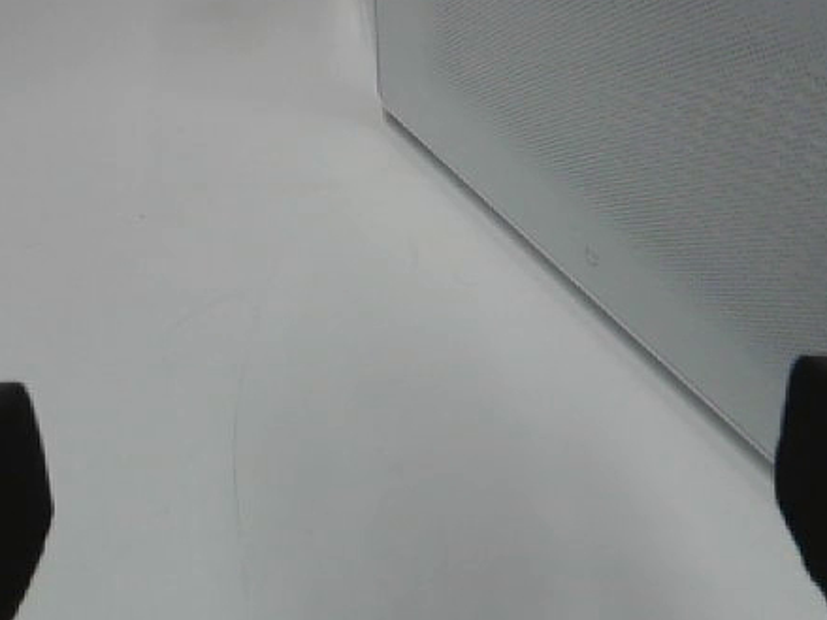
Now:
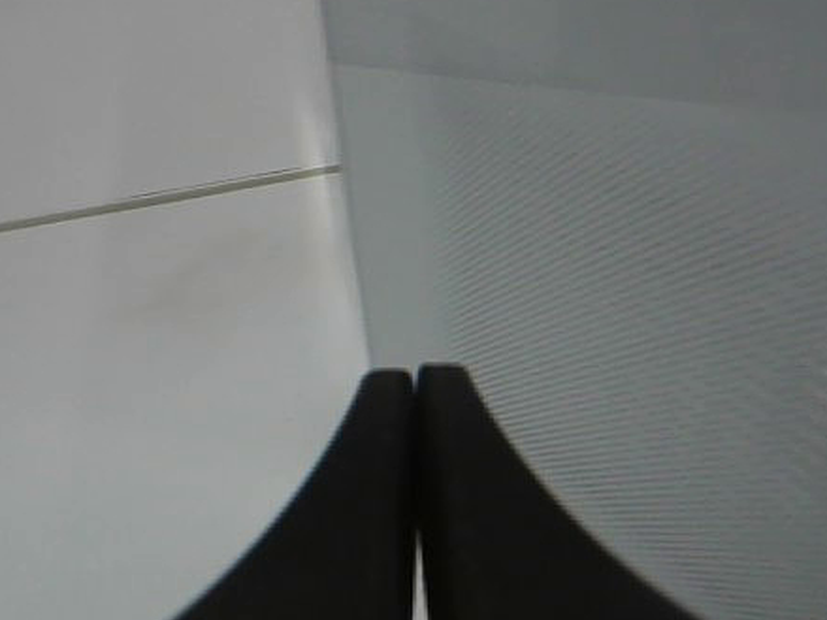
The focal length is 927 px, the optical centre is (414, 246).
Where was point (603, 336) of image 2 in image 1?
[523, 10]
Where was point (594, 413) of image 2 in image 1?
[514, 66]
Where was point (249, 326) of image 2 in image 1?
[281, 31]
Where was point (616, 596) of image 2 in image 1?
on the gripper
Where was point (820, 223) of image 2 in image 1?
out of view
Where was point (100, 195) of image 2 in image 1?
out of view
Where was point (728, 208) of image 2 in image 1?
out of view
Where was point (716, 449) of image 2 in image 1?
[576, 77]
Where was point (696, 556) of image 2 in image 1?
[562, 153]
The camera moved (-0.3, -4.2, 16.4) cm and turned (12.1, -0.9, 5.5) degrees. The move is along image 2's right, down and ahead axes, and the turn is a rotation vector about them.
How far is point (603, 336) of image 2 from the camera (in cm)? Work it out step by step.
In image 1: (523, 10)
Lens distortion: small
Without the rotation = (523, 10) rotated by (-12.1, 0.9, -5.5) degrees = (521, 200)
Disparity in y = 200 − 336 = -136 px
Pixels from centre = 200 − 246 = -46 px
Depth = (focal length × move down − pixels from centre × move ahead) ÷ disparity = (927 × (-4.2) − (-46) × 16.4) ÷ (-136) = (-3893.4 − (-754.4)) ÷ (-136) = -3139 ÷ (-136) = 23.1 cm
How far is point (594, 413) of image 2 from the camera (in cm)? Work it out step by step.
In image 1: (514, 66)
Lens distortion: small
Without the rotation = (514, 66) rotated by (-12.1, 0.9, -5.5) degrees = (519, 254)
Disparity in y = 254 − 413 = -159 px
Pixels from centre = 254 − 246 = 8 px
Depth = (focal length × move down − pixels from centre × move ahead) ÷ disparity = (927 × (-4.2) − 8 × 16.4) ÷ (-159) = (-3893.4 − 131.2) ÷ (-159) = -4024.6 ÷ (-159) = 25.3 cm
